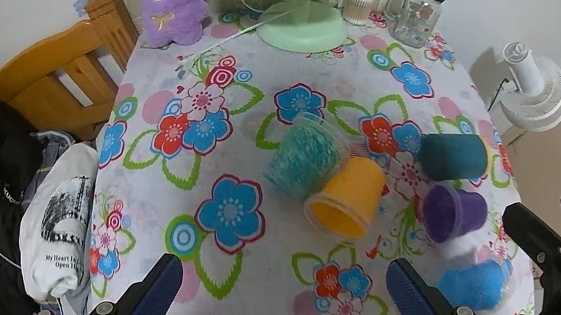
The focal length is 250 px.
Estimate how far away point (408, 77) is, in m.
0.376
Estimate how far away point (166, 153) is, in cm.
32.2
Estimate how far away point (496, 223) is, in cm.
28.6
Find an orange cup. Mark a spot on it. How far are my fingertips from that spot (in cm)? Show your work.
Where the fingertips would meet: pixel (282, 249), depth ≈ 13.1 cm
Orange cup: pixel (347, 200), depth ≈ 22.7 cm
Ahead = object depth - fingertip depth = 22.7 - 13.1 = 9.6 cm
Right of the fingertips ≈ 6.1 cm
Down from the fingertips ≈ -2.0 cm
Total distance = √(ahead² + right² + down²) = √(9.6² + 6.1² + (-2.0)²) = 11.5 cm
